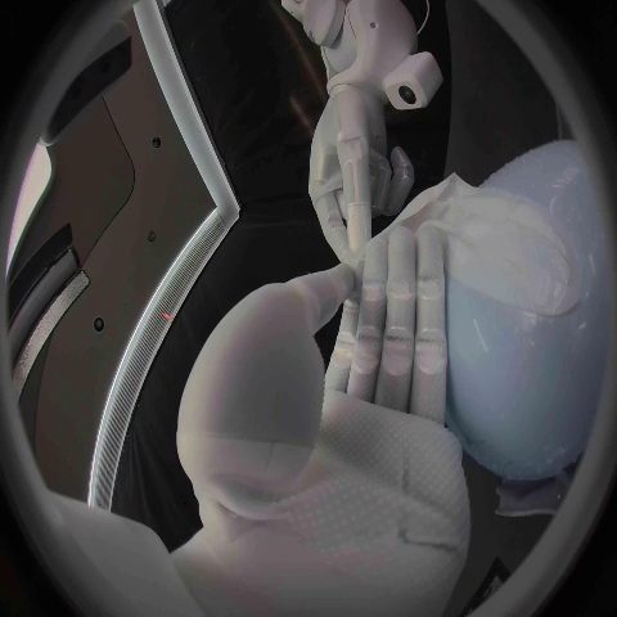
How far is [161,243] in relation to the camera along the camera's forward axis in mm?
849

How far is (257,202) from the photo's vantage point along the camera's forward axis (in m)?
1.287

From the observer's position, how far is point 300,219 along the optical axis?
1032 mm

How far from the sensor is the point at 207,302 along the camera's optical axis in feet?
3.134

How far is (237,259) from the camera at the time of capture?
104.8 cm

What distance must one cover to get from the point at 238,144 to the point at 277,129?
0.339 m

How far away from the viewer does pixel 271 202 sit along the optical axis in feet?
4.032

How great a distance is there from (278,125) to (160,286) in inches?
42.26

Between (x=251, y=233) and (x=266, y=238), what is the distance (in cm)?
18.0

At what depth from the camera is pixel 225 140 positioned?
942mm

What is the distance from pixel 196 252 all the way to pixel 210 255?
11.3 cm

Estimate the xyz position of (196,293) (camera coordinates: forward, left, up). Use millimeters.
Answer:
(1032, 778, 90)

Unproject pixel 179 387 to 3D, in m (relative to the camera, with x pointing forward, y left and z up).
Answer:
(0.746, 0.705, -0.331)

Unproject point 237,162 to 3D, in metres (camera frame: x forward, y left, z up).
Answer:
(1.060, 0.551, 0.884)

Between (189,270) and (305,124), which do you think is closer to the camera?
(305,124)

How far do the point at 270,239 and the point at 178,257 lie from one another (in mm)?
655

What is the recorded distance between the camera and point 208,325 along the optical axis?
869 mm

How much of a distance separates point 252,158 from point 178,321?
1024mm

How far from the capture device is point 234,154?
1.011m

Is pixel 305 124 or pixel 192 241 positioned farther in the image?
pixel 192 241
